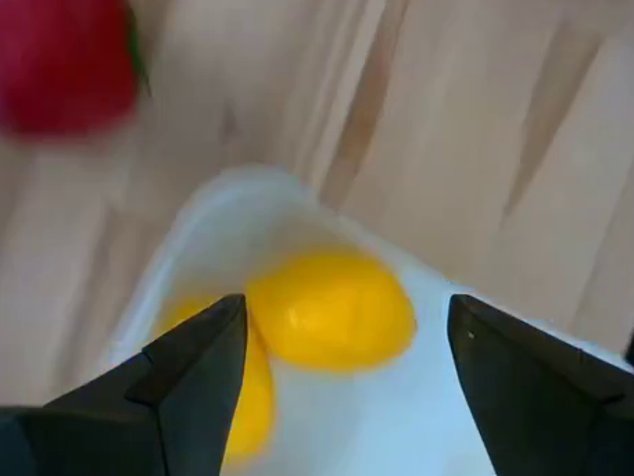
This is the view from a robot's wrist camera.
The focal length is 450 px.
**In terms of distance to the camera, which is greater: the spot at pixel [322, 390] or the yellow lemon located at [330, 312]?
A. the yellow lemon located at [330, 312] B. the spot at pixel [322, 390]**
B

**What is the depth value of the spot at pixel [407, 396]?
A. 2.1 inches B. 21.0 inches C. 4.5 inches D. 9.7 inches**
D

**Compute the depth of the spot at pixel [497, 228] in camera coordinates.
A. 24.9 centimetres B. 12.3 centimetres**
A

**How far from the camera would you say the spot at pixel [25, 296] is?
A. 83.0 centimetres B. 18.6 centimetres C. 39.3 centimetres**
B

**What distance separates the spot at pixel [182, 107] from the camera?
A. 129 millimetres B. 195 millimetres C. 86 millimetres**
B

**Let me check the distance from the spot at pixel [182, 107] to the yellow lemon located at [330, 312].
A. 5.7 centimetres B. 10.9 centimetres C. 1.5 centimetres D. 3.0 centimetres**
B

